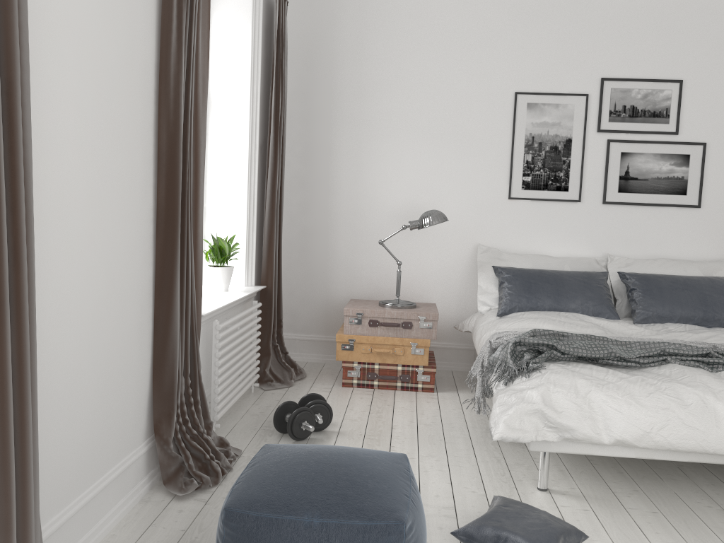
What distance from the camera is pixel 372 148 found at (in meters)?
4.89

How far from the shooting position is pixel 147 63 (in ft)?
8.01

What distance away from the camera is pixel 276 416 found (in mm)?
3317

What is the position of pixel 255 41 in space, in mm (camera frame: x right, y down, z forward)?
(-698, -1510, 4114)

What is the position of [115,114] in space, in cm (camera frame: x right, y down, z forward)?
(-87, -55, 220)

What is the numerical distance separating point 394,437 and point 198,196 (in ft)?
5.37

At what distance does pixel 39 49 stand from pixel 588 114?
4.03 m

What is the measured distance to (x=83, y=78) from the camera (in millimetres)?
1975

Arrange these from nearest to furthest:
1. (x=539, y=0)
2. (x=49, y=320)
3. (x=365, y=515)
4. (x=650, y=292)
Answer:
(x=365, y=515), (x=49, y=320), (x=650, y=292), (x=539, y=0)

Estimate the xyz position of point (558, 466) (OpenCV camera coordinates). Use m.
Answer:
(0.97, 0.96, 3.08)

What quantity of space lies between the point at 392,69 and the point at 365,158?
2.31ft

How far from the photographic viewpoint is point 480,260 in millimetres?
4697

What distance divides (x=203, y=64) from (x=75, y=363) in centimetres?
147

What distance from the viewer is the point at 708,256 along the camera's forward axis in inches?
188

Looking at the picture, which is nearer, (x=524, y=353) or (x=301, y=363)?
(x=524, y=353)

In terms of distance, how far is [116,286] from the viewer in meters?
2.27

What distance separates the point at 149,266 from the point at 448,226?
2824 mm

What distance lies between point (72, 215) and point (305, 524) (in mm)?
1167

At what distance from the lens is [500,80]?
4777 millimetres

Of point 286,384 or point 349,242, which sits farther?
point 349,242

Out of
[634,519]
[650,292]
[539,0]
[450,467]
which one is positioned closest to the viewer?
[634,519]

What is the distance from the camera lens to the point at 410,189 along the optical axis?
4.90 m

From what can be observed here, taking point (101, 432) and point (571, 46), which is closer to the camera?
point (101, 432)
